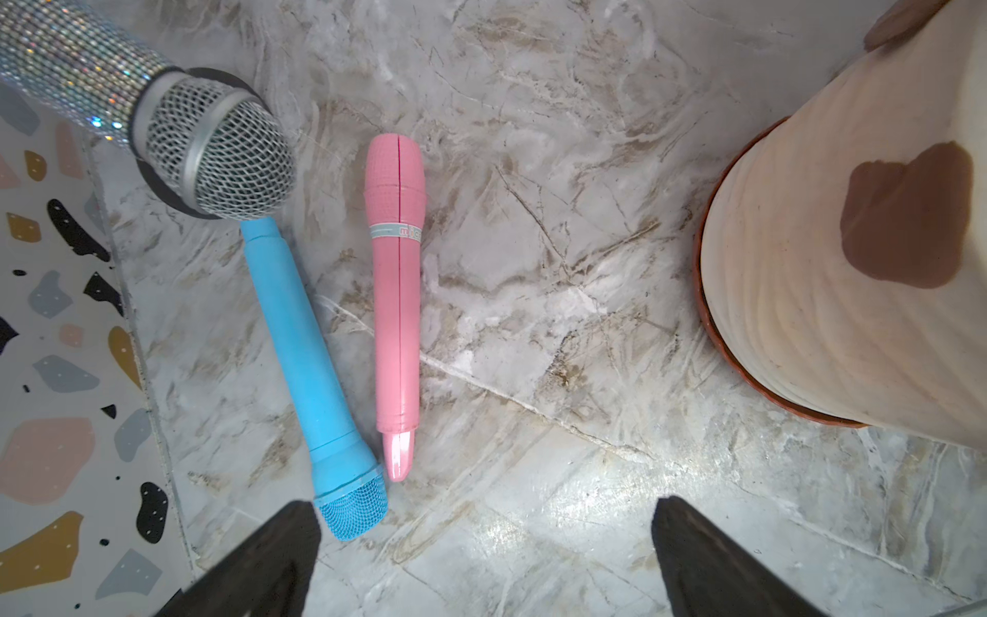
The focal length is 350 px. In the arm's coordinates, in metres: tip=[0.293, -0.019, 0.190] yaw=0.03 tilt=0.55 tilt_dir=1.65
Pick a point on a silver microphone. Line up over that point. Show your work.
Silver microphone: at (214, 154)
Spot straight below the gripper: (493, 409)
Offset right in the image ~ -0.105 m
Offset up in the image ~ 0.112 m
Image right, in the arm's axes = (cos(yaw), sin(yaw)) = (cos(0.03), sin(0.03)) = (1.000, 0.030)
Image up, in the arm's axes = (-sin(yaw), cos(yaw)) = (-0.030, 1.000)
Move = offset right * image right + offset up * image up = -0.105 * (1.000, 0.030) + 0.112 * (-0.030, 1.000) = (-0.108, 0.109) m
New position = tip + move = (0.293, -0.019) + (-0.108, 0.109) = (0.185, 0.090) m
Length of the move = sqrt((-0.108)**2 + 0.109**2) = 0.153 m
Lined up to begin with (within 0.02 m)? 0.153 >= 0.02, so no
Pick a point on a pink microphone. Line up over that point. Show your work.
Pink microphone: at (395, 299)
Spot straight below the gripper: (493, 409)
Offset right in the image ~ -0.070 m
Offset up in the image ~ 0.077 m
Image right, in the arm's axes = (cos(yaw), sin(yaw)) = (cos(0.03), sin(0.03)) = (1.000, 0.030)
Image up, in the arm's axes = (-sin(yaw), cos(yaw)) = (-0.030, 1.000)
Move = offset right * image right + offset up * image up = -0.070 * (1.000, 0.030) + 0.077 * (-0.030, 1.000) = (-0.072, 0.075) m
New position = tip + move = (0.293, -0.019) + (-0.072, 0.075) = (0.221, 0.056) m
Length of the move = sqrt((-0.072)**2 + 0.075**2) = 0.104 m
Lined up to begin with (within 0.02 m)? 0.104 >= 0.02, so no
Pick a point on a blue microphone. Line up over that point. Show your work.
Blue microphone: at (304, 347)
Spot straight below the gripper: (493, 409)
Offset right in the image ~ -0.137 m
Offset up in the image ~ 0.046 m
Image right, in the arm's axes = (cos(yaw), sin(yaw)) = (cos(0.03), sin(0.03)) = (1.000, 0.030)
Image up, in the arm's axes = (-sin(yaw), cos(yaw)) = (-0.030, 1.000)
Move = offset right * image right + offset up * image up = -0.137 * (1.000, 0.030) + 0.046 * (-0.030, 1.000) = (-0.138, 0.042) m
New position = tip + move = (0.293, -0.019) + (-0.138, 0.042) = (0.155, 0.023) m
Length of the move = sqrt((-0.138)**2 + 0.042**2) = 0.144 m
Lined up to begin with (within 0.02 m)? 0.144 >= 0.02, so no
